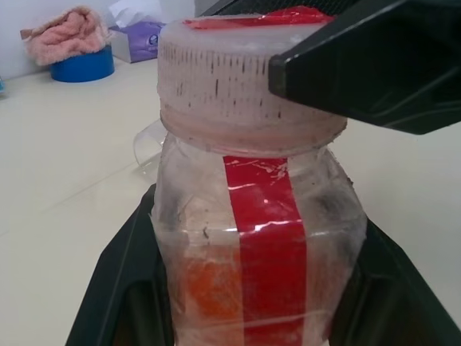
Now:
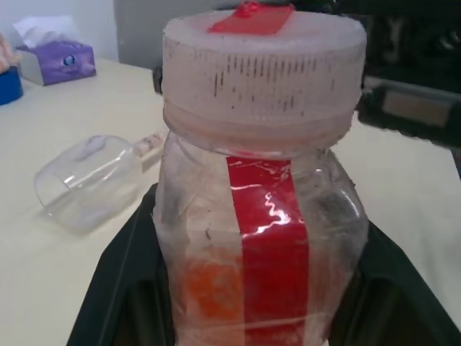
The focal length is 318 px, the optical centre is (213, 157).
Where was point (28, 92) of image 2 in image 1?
[118, 69]
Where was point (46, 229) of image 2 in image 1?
[140, 184]
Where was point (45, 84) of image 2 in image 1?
[132, 61]
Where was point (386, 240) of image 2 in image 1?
on the gripper
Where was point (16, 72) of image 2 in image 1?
[110, 50]
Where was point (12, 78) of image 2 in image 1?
[106, 56]
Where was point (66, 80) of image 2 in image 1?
[150, 59]
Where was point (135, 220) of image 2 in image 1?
on the gripper
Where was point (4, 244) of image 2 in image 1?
[108, 193]
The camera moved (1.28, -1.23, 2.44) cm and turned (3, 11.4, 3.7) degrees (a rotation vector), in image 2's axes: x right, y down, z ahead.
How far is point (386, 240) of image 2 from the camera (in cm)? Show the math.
Match in image 1: it moves with the camera, so can't triangulate
Depth by eye ≈ 6.7 cm
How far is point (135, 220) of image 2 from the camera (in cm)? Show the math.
Match in image 1: it moves with the camera, so can't triangulate
Depth by eye ≈ 7.1 cm
